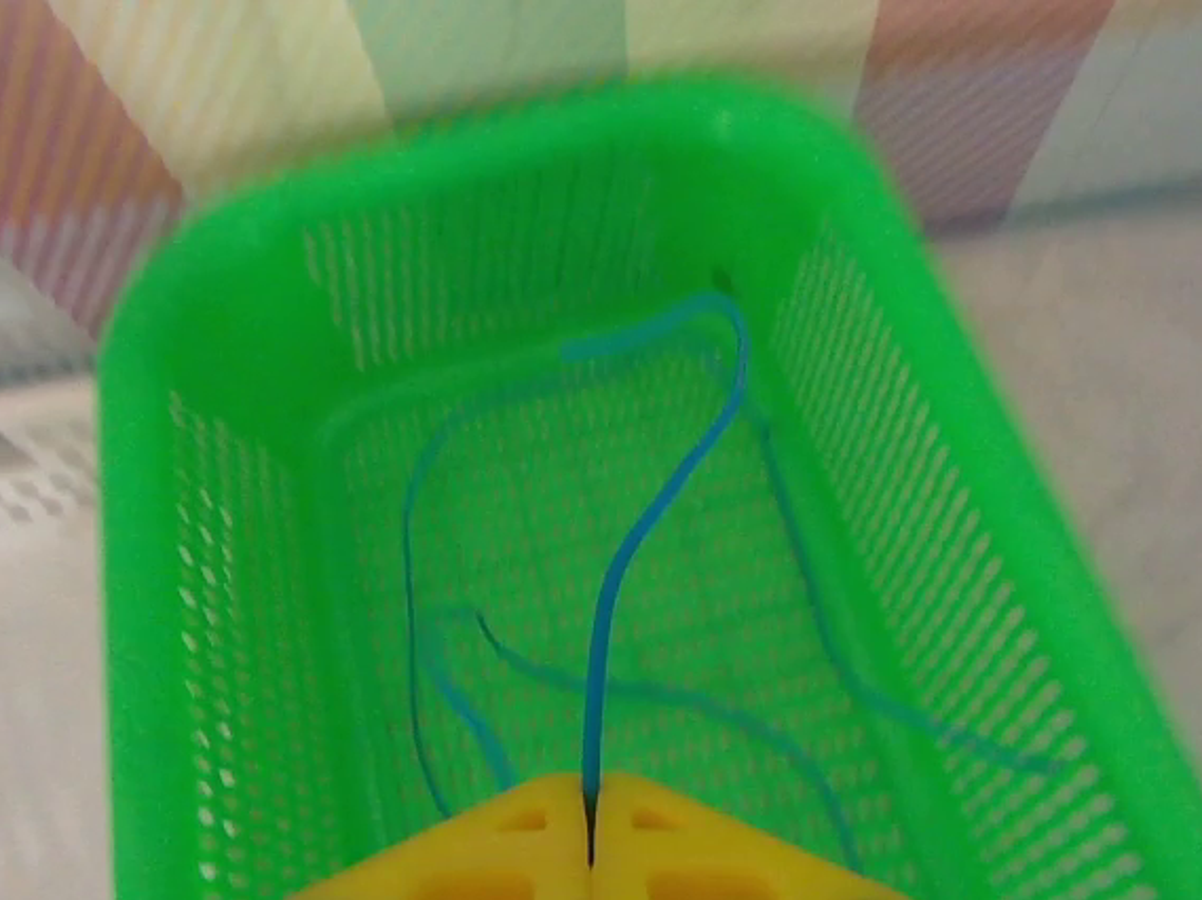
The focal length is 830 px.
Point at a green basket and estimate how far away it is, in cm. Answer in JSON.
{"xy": [298, 339], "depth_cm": 32.4}
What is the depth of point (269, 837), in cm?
25.0
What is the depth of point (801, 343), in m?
0.32
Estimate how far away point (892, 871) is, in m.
0.28
